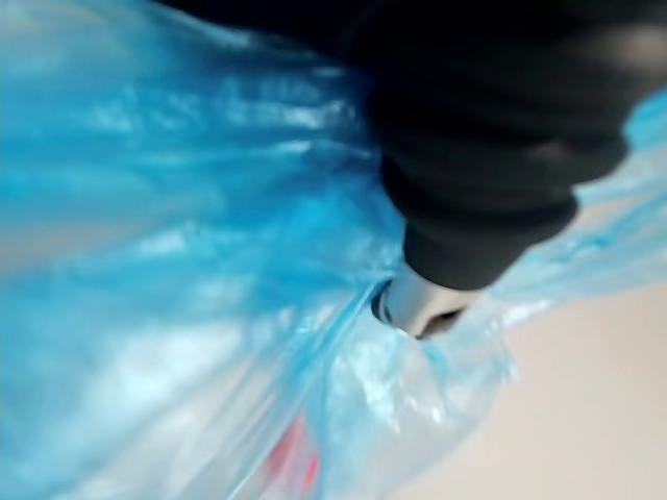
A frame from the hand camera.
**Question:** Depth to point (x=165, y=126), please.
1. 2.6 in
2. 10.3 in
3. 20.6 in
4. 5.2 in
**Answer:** 4. 5.2 in

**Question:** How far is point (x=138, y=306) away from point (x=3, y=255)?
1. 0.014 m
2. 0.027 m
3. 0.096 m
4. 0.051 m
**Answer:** 4. 0.051 m

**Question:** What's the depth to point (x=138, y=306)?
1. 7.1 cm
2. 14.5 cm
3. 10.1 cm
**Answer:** 2. 14.5 cm

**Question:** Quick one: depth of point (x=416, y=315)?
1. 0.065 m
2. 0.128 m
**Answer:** 2. 0.128 m

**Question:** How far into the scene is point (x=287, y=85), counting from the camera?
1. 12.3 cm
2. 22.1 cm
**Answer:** 1. 12.3 cm

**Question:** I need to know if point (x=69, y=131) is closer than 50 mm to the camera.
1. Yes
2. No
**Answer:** 2. No

